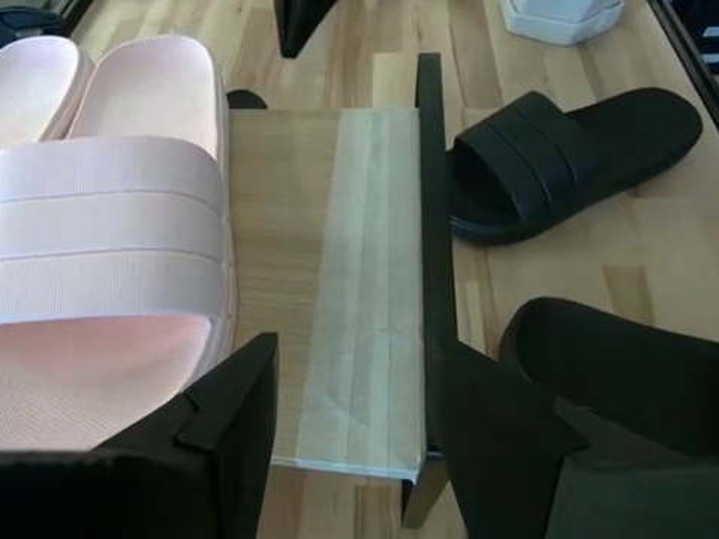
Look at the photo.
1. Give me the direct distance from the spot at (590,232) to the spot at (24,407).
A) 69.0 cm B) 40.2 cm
B)
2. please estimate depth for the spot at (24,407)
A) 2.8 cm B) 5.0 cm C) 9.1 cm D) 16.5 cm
D)
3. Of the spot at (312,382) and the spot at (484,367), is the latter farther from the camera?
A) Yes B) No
B)
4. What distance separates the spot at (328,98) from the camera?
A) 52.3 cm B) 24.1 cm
A)
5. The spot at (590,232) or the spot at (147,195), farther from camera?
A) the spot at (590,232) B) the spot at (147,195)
A)
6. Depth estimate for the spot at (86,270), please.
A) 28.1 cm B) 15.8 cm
B)
